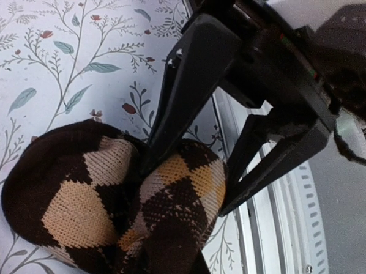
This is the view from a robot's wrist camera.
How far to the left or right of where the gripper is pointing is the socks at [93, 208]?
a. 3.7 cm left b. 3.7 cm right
a. 3.7 cm left
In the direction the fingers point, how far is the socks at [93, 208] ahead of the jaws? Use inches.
0.3 in
